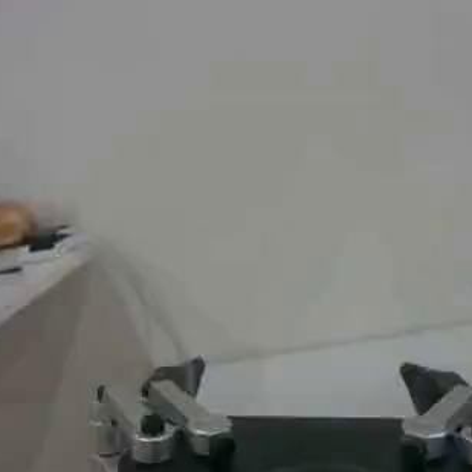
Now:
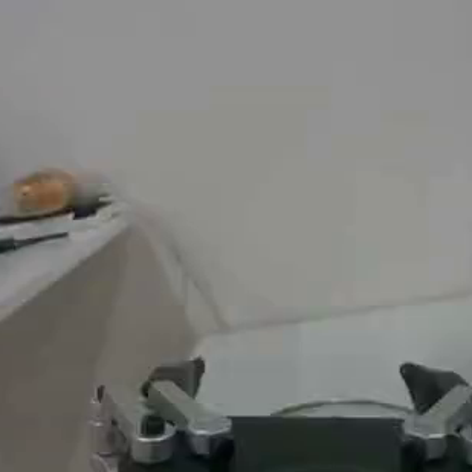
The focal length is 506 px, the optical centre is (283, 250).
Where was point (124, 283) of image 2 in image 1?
[82, 317]
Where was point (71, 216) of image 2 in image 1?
[26, 248]
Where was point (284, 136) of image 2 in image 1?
[249, 170]
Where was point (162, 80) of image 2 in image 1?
[125, 111]
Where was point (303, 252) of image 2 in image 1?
[267, 287]
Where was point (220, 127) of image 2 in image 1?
[184, 160]
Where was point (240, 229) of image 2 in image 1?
[203, 263]
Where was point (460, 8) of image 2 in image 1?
[422, 49]
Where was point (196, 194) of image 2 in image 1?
[158, 227]
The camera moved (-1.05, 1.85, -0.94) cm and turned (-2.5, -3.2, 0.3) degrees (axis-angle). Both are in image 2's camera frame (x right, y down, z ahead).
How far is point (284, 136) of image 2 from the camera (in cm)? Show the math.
In image 1: (249, 170)
Lens distortion: small
Corrected for the turn = (249, 170) rotated by (2.5, 3.2, -0.3) degrees = (277, 148)
Disparity in y = 148 - 136 = 12 px
Pixels from centre = 148 - 250 = -102 px
Depth = (focal length * move down - pixels from centre * move ahead) / disparity = (506 * 1.85 - (-102) * (-0.94)) / 12 = (936.1 - 95.88) / 12 = 840.22 / 12 = 70.0 cm
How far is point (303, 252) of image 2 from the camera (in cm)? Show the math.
In image 1: (267, 287)
Lens distortion: small
Corrected for the turn = (267, 287) rotated by (2.5, 3.2, -0.3) degrees = (295, 265)
Disparity in y = 265 - 252 = 13 px
Pixels from centre = 265 - 250 = 15 px
Depth = (focal length * move down - pixels from centre * move ahead) / disparity = (506 * 1.85 - 15 * (-0.94)) / 13 = (936.1 - (-14.1)) / 13 = 950.2 / 13 = 73.1 cm
